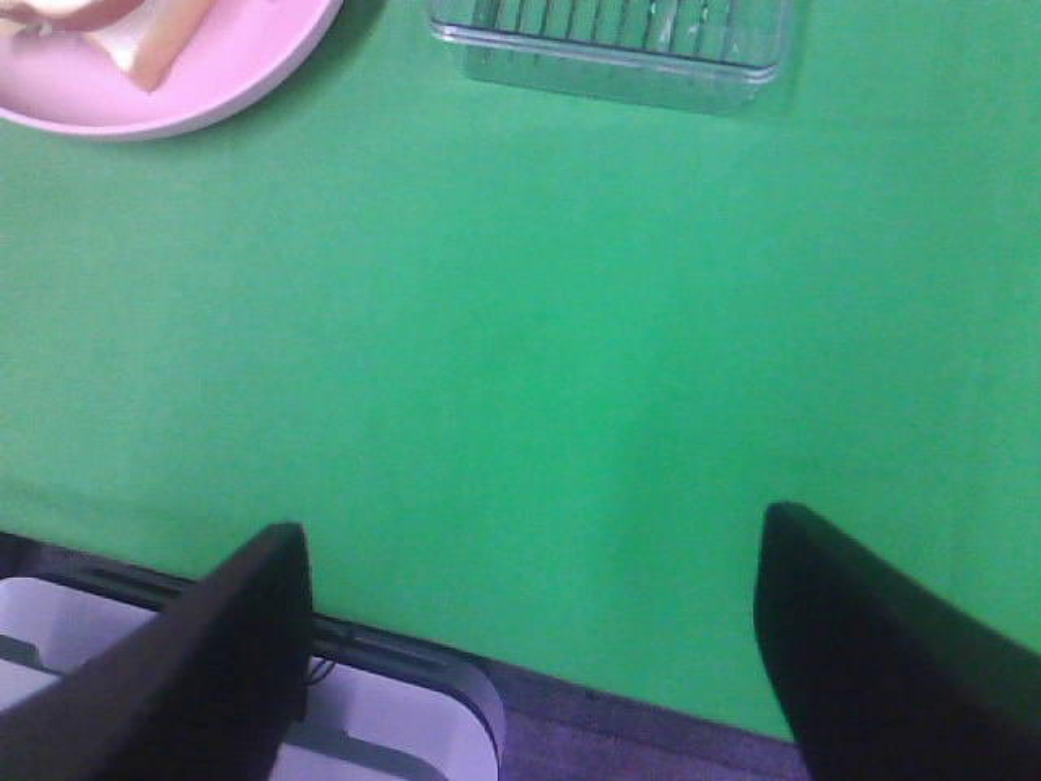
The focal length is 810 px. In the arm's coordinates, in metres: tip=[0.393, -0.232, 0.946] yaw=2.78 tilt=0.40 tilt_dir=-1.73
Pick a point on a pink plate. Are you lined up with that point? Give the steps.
Pink plate: pixel (59, 85)
Going straight down, the gripper lands at: (550, 452)
Offset right in the image ≈ -0.210 m
Offset up in the image ≈ 0.153 m
Image right, in the arm's axes = (cos(yaw), sin(yaw)) = (cos(2.78), sin(2.78)) = (-0.935, 0.354)
Image up, in the arm's axes = (-sin(yaw), cos(yaw)) = (-0.354, -0.935)
Move = offset right * image right + offset up * image up = -0.210 * (-0.935, 0.354) + 0.153 * (-0.354, -0.935) = (0.142, -0.217) m
Goal = tip + move = (0.393, -0.232) + (0.142, -0.217) = (0.535, -0.449) m
Distance to move = sqrt(0.142^2 + (-0.217)^2) = 0.259 m
Lined up (within 0.02 m)? 0.259 >= 0.02, so no
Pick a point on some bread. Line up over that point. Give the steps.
Bread: pixel (150, 36)
Going straight down, the gripper lands at: (550, 452)
Offset right in the image ≈ -0.167 m
Offset up in the image ≈ 0.171 m
Image right, in the arm's axes = (cos(yaw), sin(yaw)) = (cos(2.78), sin(2.78)) = (-0.935, 0.354)
Image up, in the arm's axes = (-sin(yaw), cos(yaw)) = (-0.354, -0.935)
Move = offset right * image right + offset up * image up = -0.167 * (-0.935, 0.354) + 0.171 * (-0.354, -0.935) = (0.096, -0.219) m
Goal = tip + move = (0.393, -0.232) + (0.096, -0.219) = (0.489, -0.451) m
Distance to move = sqrt(0.096^2 + (-0.219)^2) = 0.239 m
Lined up already (within 0.02 m)? 0.239 >= 0.02, so no
